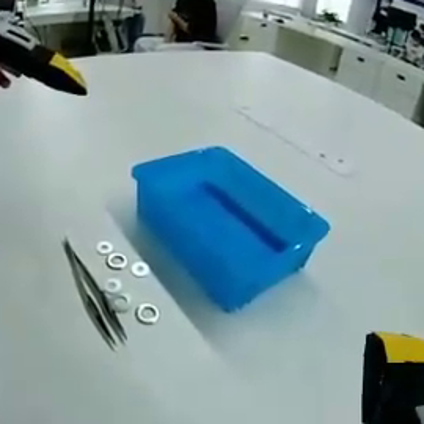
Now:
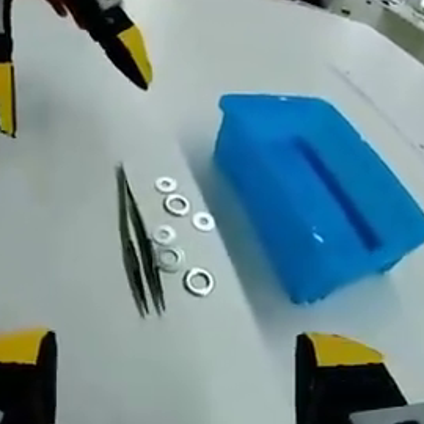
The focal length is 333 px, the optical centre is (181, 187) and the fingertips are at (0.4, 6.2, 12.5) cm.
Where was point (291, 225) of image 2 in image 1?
[207, 255]
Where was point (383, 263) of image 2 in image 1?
[295, 263]
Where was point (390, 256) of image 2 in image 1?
[298, 257]
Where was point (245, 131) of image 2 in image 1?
[158, 191]
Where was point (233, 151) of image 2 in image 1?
[151, 209]
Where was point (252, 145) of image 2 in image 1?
[165, 201]
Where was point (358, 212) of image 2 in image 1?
[267, 229]
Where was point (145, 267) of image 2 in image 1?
[105, 313]
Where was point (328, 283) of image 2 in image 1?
[249, 291]
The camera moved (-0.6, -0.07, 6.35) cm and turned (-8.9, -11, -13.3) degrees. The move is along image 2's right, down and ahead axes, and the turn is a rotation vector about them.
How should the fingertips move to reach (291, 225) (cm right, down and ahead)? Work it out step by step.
Match in image 1: (207, 255)
Lens distortion: too large to triangulate
Depth by eye ~ 19.3 cm
Right of the camera ~ 6.7 cm
Down from the camera ~ 2.3 cm
Offset = (right, down, depth) - fingertips = (6.7, 2.3, 19.3) - (0.4, 6.2, 12.5) = (6.3, -3.9, 6.8) cm
Between the fingers? no
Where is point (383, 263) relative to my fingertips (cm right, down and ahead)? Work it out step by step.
Match in image 1: (295, 263)
Lens distortion: too large to triangulate
Depth by eye ~ 17.2 cm
Right of the camera ~ 12.3 cm
Down from the camera ~ 4.6 cm
Offset = (right, down, depth) - fingertips = (12.3, 4.6, 17.2) - (0.4, 6.2, 12.5) = (11.9, -1.6, 4.7) cm
Between the fingers? no
